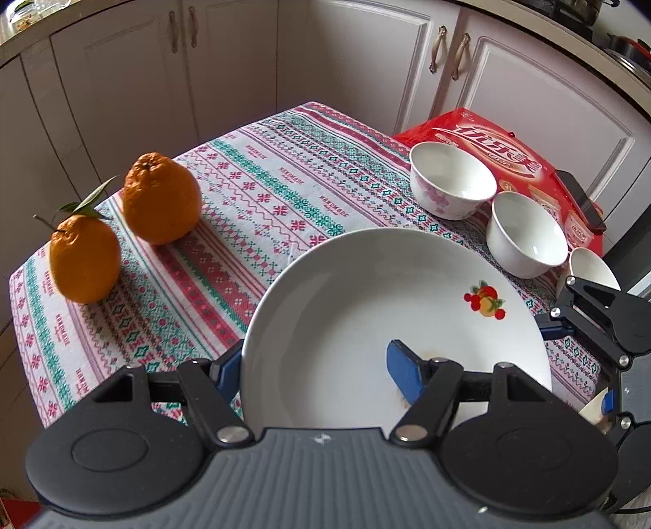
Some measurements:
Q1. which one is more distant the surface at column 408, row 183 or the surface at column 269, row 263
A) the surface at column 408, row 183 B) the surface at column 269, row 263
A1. A

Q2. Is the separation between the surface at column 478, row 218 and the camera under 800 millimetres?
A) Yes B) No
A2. A

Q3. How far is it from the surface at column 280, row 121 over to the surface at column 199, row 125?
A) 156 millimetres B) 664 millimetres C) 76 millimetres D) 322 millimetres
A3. B

